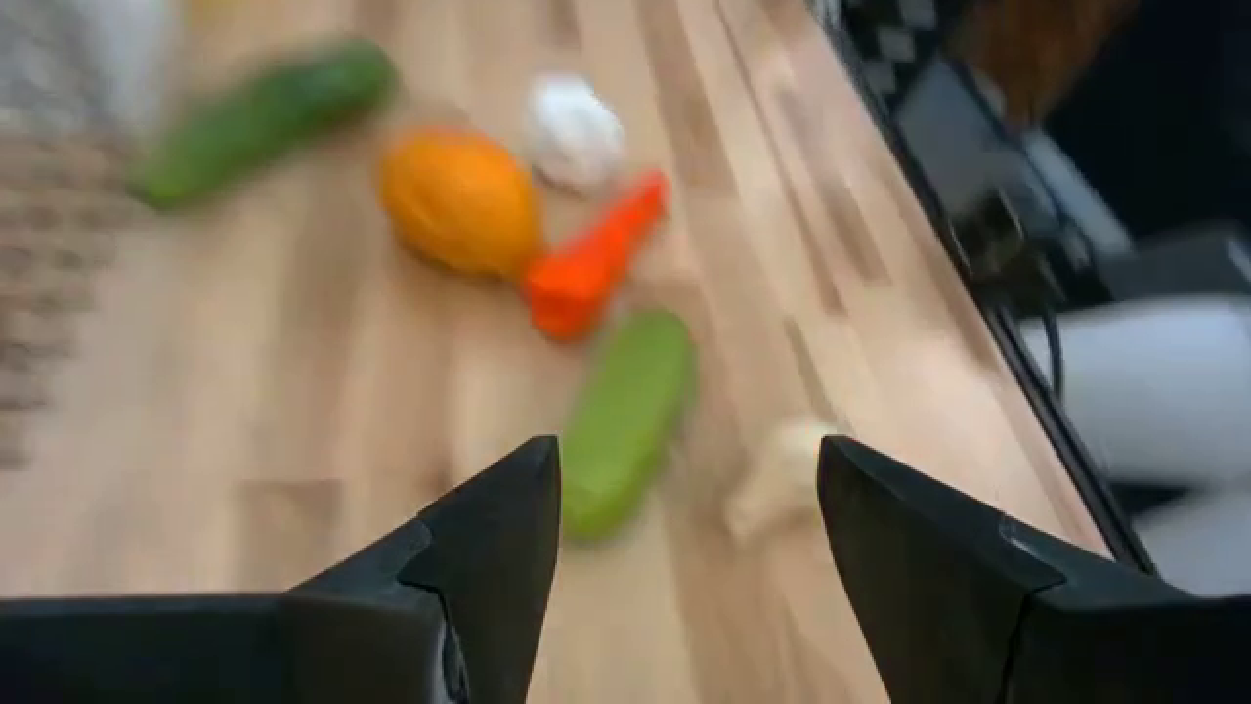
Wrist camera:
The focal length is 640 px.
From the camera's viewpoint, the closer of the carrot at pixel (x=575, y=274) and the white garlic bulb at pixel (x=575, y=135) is the carrot.
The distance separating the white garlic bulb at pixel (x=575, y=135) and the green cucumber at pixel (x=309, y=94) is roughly 14cm.
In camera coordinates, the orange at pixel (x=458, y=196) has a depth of 29cm.
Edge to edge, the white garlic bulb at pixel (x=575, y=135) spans 5cm.
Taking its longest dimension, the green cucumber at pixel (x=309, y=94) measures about 15cm.
